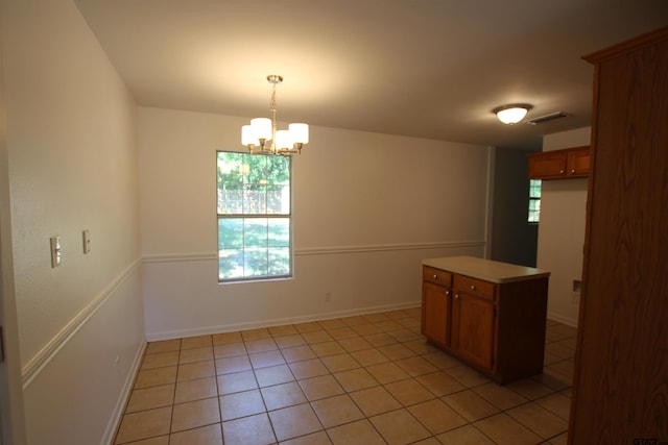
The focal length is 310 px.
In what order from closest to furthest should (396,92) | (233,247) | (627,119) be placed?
(627,119) < (396,92) < (233,247)

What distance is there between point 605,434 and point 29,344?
2361 millimetres

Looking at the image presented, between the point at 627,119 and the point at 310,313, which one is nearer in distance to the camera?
the point at 627,119

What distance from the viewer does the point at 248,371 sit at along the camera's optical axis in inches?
107

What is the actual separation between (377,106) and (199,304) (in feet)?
9.21

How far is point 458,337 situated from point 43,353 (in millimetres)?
2817

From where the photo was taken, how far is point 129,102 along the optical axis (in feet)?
8.95

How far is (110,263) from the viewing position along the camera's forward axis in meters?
2.02

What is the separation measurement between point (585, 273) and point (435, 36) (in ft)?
4.86

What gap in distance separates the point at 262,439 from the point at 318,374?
0.81 m

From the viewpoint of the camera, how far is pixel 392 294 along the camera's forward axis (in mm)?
4422

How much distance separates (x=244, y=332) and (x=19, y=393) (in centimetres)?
268

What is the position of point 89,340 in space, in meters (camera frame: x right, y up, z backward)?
(-1.26, -0.61, -1.60)

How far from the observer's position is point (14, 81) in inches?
39.7

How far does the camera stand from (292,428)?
6.61 ft

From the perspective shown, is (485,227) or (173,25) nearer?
(173,25)

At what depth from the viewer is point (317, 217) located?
390cm

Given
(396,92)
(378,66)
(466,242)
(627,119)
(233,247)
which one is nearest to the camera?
(627,119)

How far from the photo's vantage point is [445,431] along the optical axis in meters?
2.00

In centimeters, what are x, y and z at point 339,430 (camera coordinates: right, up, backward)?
(4, -134, -200)

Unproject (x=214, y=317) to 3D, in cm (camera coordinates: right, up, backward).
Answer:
(-133, -106, -348)

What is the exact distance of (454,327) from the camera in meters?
2.87

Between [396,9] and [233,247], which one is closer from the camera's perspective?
[396,9]
